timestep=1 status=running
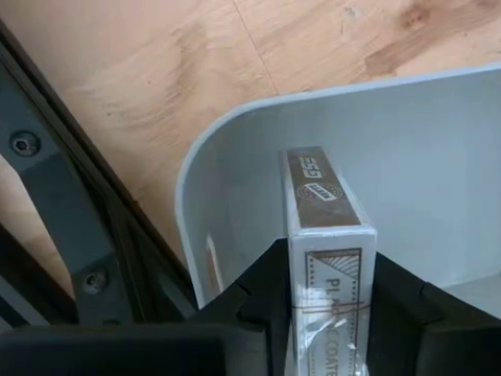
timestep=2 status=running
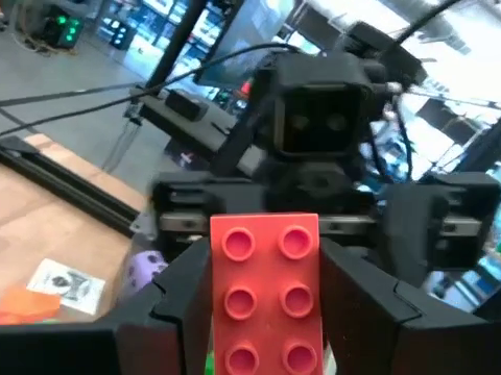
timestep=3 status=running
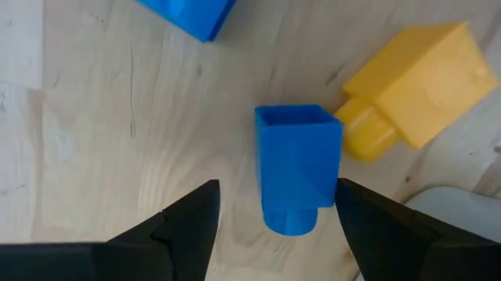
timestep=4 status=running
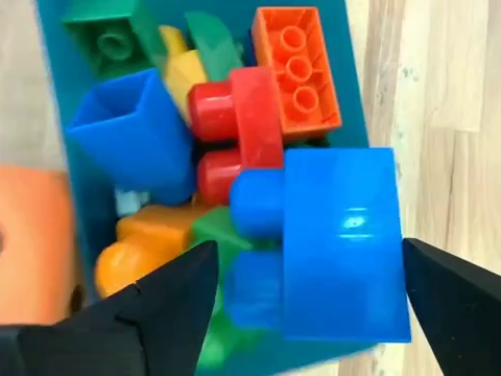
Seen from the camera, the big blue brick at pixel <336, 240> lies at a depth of 10.5cm.
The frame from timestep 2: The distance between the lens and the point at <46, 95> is 291.5cm.
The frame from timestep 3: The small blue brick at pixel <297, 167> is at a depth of 9.2cm.
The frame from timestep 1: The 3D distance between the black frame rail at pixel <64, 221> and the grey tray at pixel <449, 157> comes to 17.3cm.
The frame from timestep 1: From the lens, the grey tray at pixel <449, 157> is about 16.4cm away.
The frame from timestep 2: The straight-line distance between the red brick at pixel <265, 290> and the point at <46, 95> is 347.3cm.
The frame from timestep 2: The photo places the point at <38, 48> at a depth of 362.9cm.
